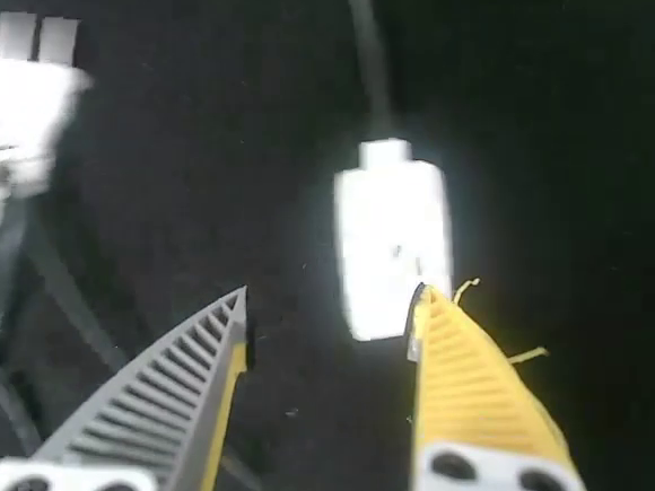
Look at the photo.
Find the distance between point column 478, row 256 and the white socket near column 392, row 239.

2.9 centimetres

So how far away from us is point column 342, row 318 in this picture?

17.5 centimetres

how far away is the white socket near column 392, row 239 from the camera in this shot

17.2 centimetres

